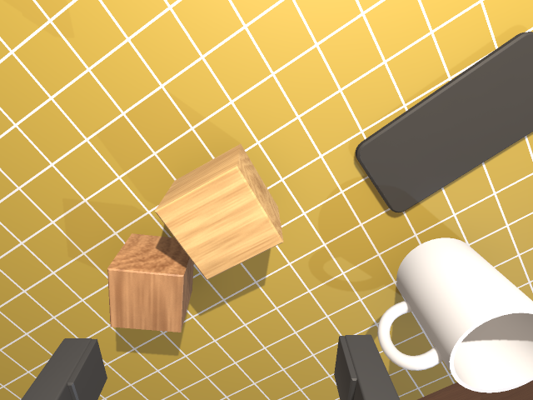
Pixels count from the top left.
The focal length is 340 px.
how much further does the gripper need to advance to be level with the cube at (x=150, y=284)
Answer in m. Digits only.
0.114
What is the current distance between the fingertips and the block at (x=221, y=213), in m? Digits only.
0.109
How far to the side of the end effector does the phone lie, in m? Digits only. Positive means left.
-0.159
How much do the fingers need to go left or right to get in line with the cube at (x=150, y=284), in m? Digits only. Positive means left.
+0.064
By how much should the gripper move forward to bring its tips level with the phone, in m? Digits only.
0.163
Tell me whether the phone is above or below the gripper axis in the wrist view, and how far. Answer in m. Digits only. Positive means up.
+0.043
